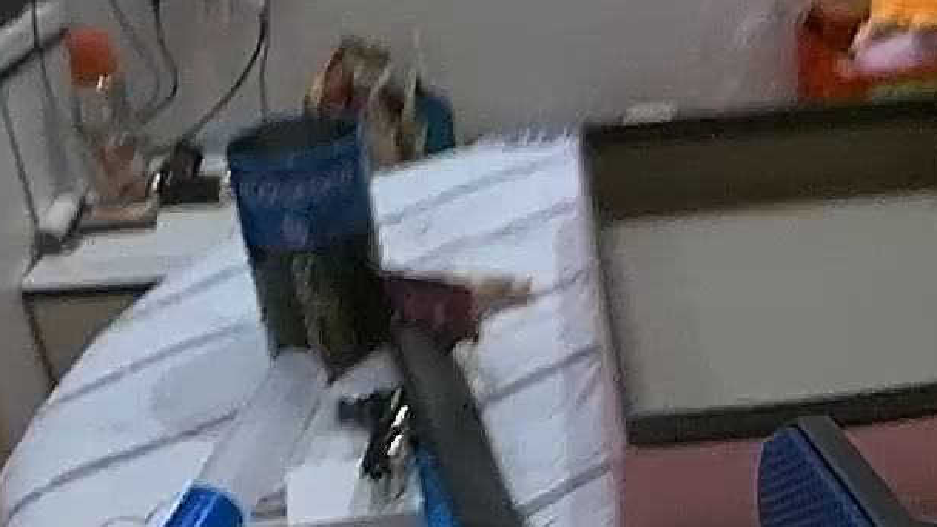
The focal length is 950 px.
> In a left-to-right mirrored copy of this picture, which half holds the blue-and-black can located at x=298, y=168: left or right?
right
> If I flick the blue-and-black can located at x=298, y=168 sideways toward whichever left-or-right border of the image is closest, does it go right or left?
left
